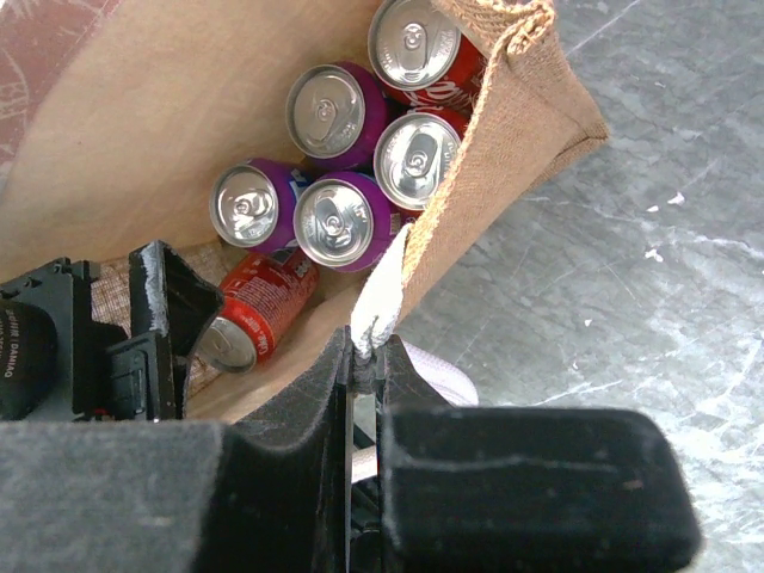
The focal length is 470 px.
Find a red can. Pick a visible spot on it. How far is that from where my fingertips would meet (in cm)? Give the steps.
Where the fingertips would meet: pixel (381, 336), depth ≈ 14.9 cm
Red can: pixel (257, 305), depth ≈ 34.2 cm
Ahead = object depth − fingertip depth = 34.2 − 14.9 = 19.3 cm
Right of the fingertips ≈ -9.4 cm
Down from the fingertips ≈ -0.1 cm
Straight-line distance = √(ahead² + right² + down²) = √(19.3² + (-9.4)² + (-0.1)²) = 21.5 cm
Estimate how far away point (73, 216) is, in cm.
28.2
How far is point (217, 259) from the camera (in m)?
0.421
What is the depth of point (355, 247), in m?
0.289
